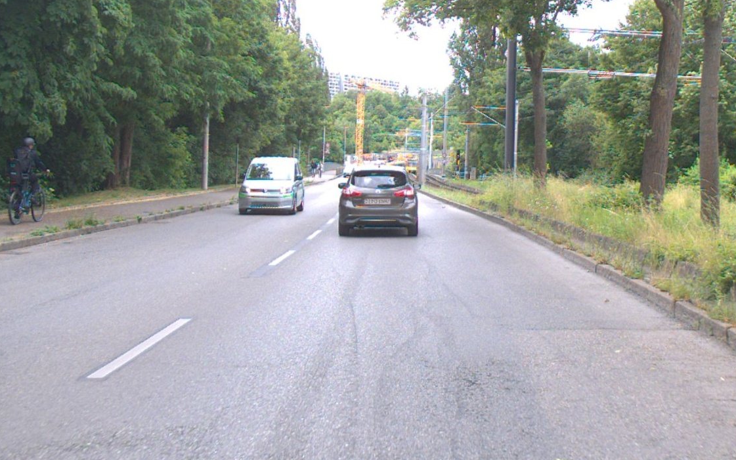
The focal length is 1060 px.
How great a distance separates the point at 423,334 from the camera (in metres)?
9.81

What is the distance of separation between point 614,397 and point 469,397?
0.99 metres

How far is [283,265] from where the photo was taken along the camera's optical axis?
16.7m

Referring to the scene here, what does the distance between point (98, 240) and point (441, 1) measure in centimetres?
1339

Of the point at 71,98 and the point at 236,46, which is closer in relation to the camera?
the point at 71,98

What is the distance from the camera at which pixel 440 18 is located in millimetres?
30501

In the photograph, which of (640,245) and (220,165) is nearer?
(640,245)

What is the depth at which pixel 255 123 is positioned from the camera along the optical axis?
2142 inches

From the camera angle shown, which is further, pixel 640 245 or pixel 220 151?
pixel 220 151

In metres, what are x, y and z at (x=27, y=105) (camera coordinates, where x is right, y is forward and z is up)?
(-8.48, 27.04, 2.97)

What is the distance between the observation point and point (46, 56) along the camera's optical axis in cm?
2980

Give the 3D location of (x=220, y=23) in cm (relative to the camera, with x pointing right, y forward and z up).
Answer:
(-632, 4585, 848)

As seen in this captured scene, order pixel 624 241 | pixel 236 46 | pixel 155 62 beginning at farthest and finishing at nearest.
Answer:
pixel 236 46 > pixel 155 62 > pixel 624 241

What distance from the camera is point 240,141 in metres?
59.4

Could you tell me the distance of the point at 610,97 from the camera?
66966 mm

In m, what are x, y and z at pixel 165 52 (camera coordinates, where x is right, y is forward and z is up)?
(-6.84, 36.15, 5.72)

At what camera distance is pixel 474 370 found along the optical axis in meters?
8.23

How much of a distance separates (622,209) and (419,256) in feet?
14.5

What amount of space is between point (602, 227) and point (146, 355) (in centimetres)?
1153

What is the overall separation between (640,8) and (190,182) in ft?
104

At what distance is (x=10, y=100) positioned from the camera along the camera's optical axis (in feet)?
79.4

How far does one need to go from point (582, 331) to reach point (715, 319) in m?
1.26

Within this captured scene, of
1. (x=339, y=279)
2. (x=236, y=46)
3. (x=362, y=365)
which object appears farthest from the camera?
(x=236, y=46)
